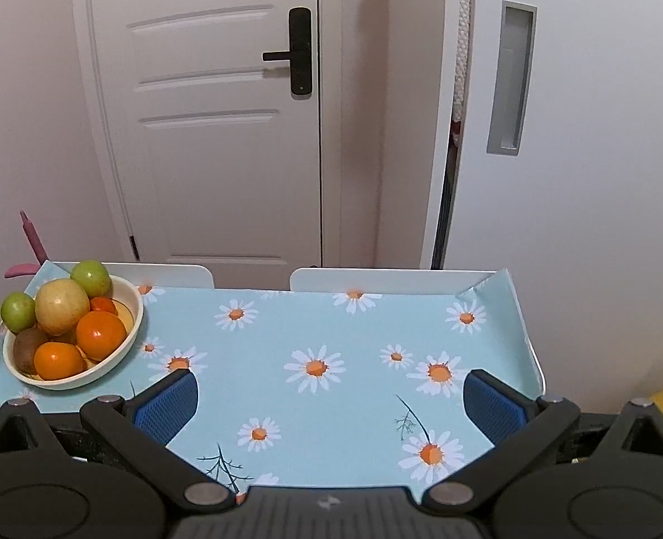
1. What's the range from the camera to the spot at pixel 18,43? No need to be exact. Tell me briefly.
31in from the camera.
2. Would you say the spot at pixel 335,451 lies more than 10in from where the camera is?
Yes
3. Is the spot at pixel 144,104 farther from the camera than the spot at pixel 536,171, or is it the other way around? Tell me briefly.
Looks like the spot at pixel 144,104.
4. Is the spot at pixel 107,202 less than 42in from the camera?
No
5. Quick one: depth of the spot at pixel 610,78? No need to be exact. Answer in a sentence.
The spot at pixel 610,78 sits about 17in away.
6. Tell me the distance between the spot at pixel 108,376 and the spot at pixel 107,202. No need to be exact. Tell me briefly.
Close to 49in.
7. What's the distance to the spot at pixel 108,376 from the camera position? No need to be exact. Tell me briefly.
About 16in from the camera.
